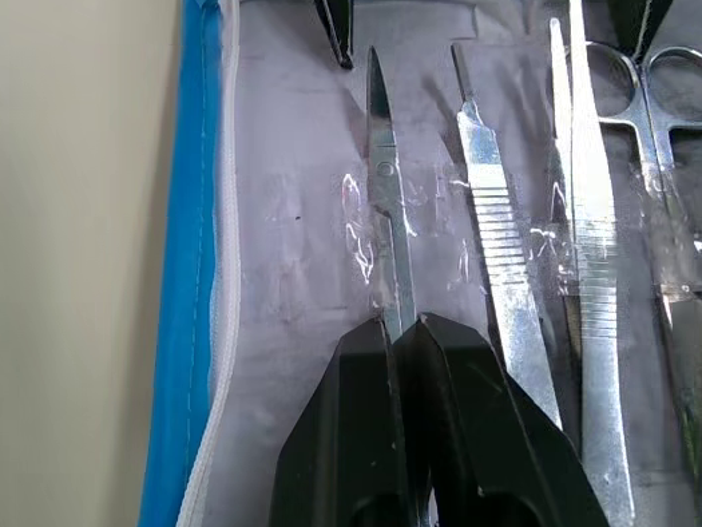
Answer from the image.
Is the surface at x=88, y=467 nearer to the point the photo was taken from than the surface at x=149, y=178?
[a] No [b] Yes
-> b
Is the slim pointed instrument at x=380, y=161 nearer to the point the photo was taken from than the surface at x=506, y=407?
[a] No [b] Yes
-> a
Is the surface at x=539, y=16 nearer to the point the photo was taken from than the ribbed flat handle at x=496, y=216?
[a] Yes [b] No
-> b
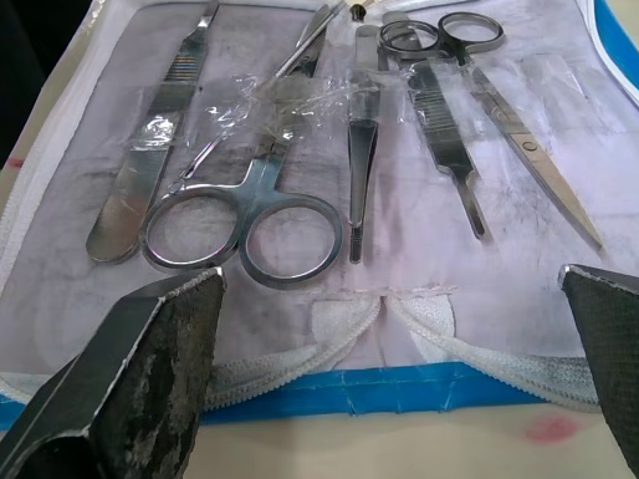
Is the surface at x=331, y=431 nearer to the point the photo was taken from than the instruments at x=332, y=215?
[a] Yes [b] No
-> a
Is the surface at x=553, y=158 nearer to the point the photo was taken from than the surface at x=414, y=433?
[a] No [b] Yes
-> a
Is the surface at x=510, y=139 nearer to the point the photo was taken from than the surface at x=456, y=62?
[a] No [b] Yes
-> b
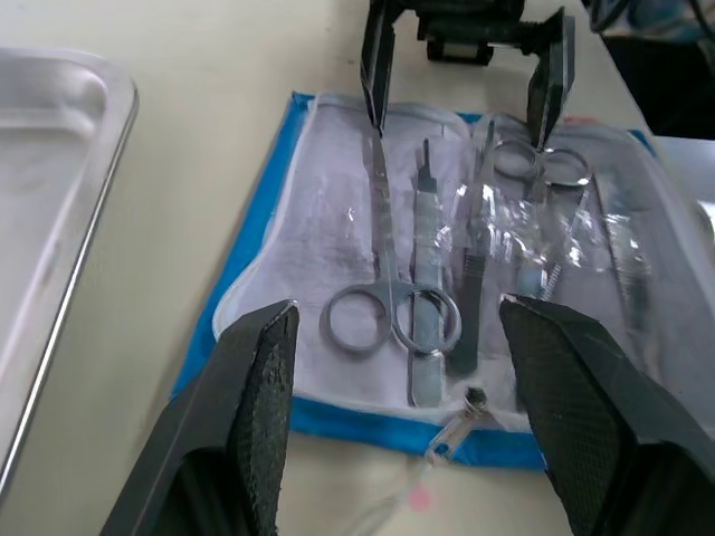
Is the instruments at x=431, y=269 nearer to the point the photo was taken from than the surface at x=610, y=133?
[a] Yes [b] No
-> a
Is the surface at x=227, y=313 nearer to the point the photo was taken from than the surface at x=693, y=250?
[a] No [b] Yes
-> b
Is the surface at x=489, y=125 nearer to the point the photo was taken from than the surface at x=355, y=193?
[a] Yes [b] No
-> b
